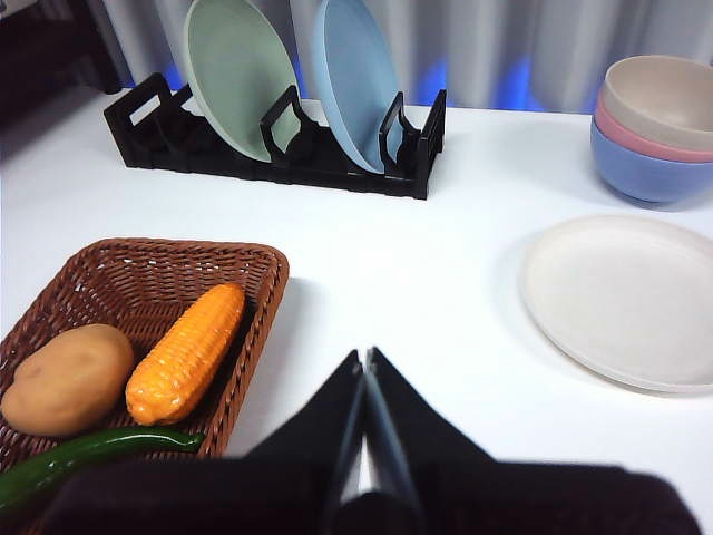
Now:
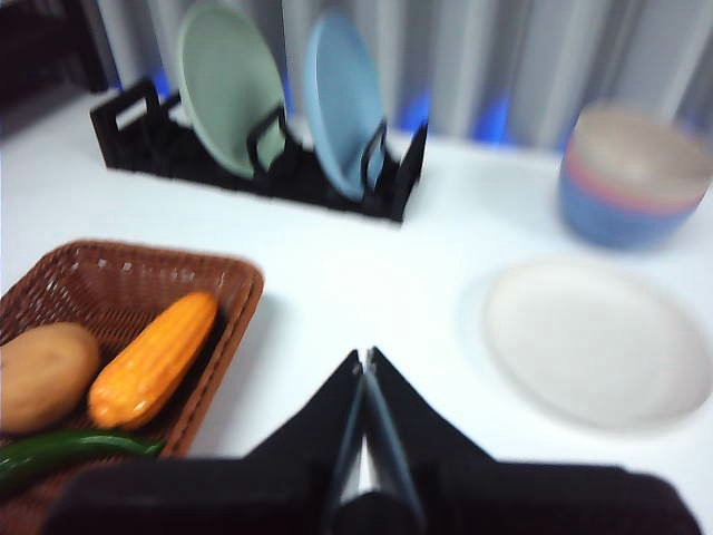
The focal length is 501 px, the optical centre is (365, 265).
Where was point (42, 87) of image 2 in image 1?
[57, 92]
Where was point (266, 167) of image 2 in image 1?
[283, 151]
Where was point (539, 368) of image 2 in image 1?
[582, 336]
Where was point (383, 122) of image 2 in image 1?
[399, 94]
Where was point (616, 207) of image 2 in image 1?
[654, 161]
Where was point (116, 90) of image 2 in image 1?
[129, 88]
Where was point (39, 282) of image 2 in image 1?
[67, 285]
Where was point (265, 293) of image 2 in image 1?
[291, 278]
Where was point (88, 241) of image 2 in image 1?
[111, 241]
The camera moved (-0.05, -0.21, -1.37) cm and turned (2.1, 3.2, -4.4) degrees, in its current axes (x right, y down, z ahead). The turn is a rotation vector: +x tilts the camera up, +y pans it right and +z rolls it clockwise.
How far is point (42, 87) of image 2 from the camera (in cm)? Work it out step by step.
Match in image 1: (57, 92)
Lens distortion: small
Without the rotation = (57, 92) rotated by (-2.1, -3.2, 4.4) degrees = (35, 82)
Parallax in x = 35 − 42 = -7 px, too small to triangulate
Depth by eye ≈ 88.2 cm
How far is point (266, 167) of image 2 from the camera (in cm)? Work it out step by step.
Match in image 1: (283, 151)
Lens distortion: small
Without the rotation = (283, 151) rotated by (-2.1, -3.2, 4.4) degrees = (263, 162)
Parallax in y = 162 − 167 = -5 px, too small to triangulate
Depth by eye ≈ 65.4 cm
